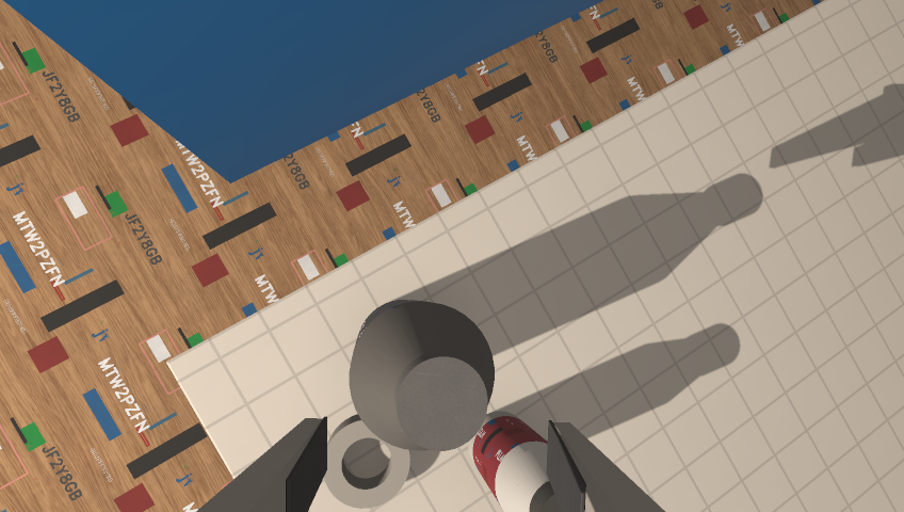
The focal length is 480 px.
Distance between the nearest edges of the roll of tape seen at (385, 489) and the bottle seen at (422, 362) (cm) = 1.7
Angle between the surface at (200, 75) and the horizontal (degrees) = 90
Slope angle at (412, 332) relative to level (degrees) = 63
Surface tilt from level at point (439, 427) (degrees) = 0
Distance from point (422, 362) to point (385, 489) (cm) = 19.4
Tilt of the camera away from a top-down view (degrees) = 11
